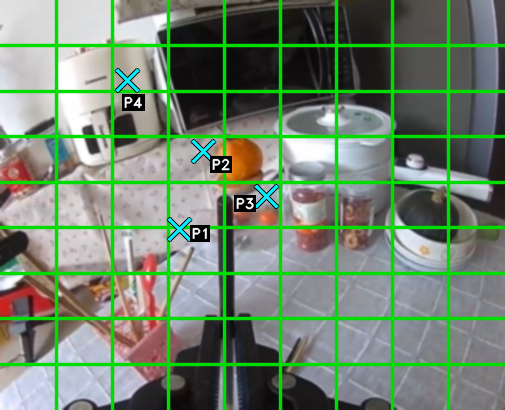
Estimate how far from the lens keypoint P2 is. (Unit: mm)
713
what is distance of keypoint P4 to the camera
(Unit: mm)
613
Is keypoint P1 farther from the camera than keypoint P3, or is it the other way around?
keypoint P1
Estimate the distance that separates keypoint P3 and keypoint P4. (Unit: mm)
423
